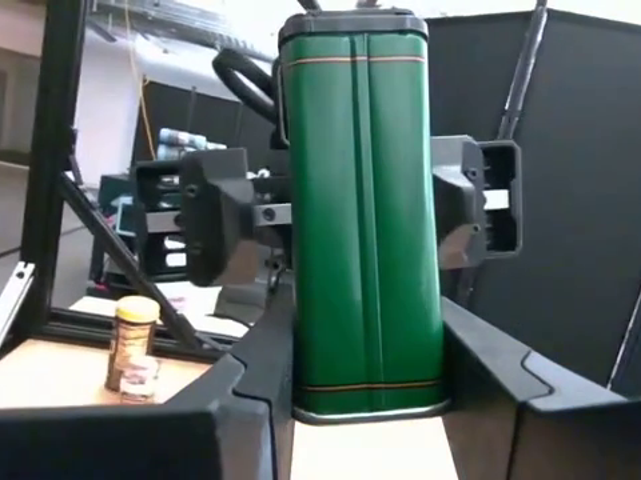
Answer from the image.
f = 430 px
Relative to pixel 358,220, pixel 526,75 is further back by 45.7in.
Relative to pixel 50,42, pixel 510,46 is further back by 29.7in.
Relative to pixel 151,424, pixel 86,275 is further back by 102.6in.
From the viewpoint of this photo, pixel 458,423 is 3.5in away.
